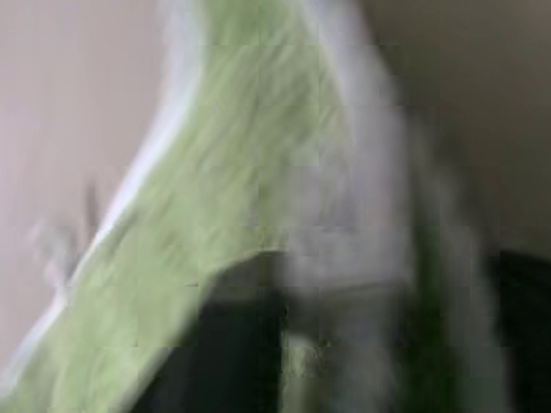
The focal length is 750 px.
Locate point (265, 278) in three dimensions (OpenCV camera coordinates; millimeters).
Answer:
(-1, 8, 84)

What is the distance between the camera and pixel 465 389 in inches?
3.18

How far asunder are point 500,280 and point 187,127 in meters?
0.083

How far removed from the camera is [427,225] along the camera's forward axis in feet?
0.280

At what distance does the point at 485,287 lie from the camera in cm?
7.9

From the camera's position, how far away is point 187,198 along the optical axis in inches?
6.08

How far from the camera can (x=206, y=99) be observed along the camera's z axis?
5.47 inches

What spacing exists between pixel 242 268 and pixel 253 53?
0.162 ft

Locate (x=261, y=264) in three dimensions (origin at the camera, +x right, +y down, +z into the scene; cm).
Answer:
(-0.2, 0.7, 8.8)

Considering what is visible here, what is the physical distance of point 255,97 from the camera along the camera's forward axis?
0.126m

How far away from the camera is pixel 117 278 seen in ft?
0.623

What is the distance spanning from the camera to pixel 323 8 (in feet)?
0.363

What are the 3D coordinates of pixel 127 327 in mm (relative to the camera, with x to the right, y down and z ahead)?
(-37, 30, 190)

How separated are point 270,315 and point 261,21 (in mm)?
61

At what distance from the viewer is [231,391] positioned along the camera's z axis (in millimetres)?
71
